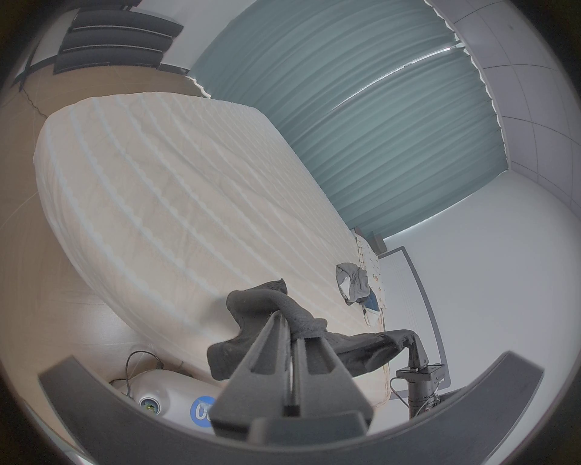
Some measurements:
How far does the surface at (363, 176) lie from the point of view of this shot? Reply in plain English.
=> About 156.5 cm.
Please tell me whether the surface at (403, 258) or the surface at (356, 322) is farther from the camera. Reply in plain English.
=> The surface at (403, 258) is further away.
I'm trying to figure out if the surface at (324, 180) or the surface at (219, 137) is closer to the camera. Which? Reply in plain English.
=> The surface at (219, 137) is nearer.
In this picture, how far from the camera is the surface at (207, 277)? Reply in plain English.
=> Close to 29.0 cm.
